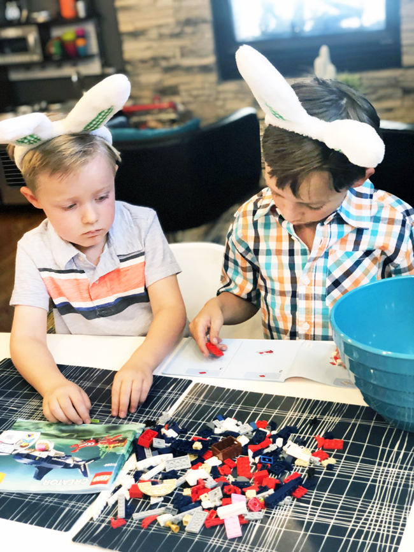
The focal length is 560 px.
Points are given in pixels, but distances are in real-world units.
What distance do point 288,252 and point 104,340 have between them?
38cm

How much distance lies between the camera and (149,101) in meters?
4.76

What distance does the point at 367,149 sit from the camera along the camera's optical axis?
701 mm

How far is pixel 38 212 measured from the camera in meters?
1.51

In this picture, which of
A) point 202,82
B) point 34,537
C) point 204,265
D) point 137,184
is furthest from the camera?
point 202,82

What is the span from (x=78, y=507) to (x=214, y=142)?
8.31 ft

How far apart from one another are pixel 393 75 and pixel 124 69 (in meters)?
2.18

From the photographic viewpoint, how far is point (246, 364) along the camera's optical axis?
2.93 ft

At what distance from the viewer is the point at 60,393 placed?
0.83 m

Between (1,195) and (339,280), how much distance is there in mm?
1996

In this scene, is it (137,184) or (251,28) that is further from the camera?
(251,28)

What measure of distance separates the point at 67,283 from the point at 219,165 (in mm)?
1951

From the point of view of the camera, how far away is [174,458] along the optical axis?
71cm

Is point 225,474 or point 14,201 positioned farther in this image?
point 14,201

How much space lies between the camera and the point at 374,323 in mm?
831

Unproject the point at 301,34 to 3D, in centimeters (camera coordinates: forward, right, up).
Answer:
(412, 69, 176)

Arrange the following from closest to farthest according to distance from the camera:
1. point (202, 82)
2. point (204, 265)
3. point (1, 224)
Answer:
point (204, 265), point (1, 224), point (202, 82)

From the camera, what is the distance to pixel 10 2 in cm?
464

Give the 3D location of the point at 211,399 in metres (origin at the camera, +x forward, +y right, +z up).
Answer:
(0.82, 0.01, -0.18)

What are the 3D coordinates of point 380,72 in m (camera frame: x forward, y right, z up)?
(4.06, 1.25, 1.47)

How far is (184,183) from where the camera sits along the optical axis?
2.88 m

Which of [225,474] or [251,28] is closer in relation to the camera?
[225,474]

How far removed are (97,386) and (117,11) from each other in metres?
4.36
